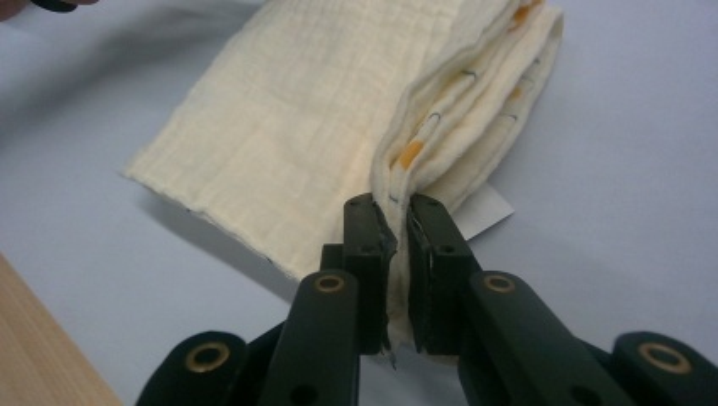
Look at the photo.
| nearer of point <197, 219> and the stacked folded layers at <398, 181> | The stacked folded layers at <398, 181> |
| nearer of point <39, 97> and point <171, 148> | Point <171, 148> |
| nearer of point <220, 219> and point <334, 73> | Point <220, 219> |
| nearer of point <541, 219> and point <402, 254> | Point <402, 254> |
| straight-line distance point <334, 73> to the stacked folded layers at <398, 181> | 9 centimetres |
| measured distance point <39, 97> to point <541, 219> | 31 centimetres |
